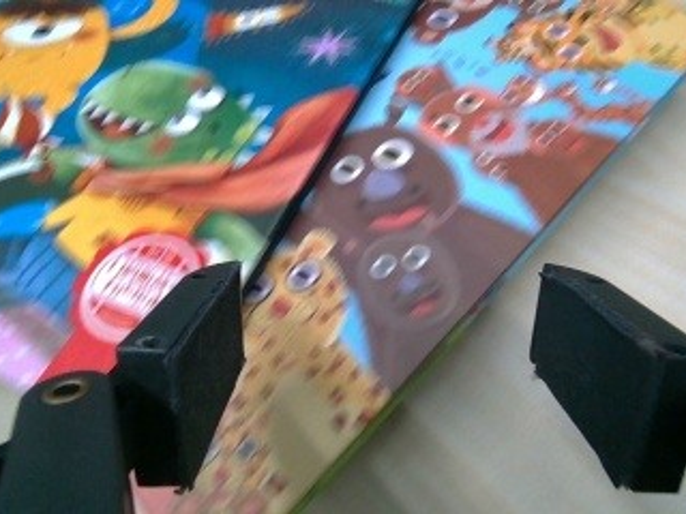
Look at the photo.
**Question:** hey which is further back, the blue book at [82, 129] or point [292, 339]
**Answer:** Probably the blue book at [82, 129].

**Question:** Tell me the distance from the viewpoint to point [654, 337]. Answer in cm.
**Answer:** About 6.6 cm from the camera.

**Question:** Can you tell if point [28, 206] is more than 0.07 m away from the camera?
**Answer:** yes

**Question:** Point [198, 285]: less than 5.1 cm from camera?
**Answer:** no

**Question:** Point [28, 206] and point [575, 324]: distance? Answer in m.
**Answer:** I'd say 0.155 m.

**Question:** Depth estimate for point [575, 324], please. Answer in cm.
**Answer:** It's 8.2 cm away.

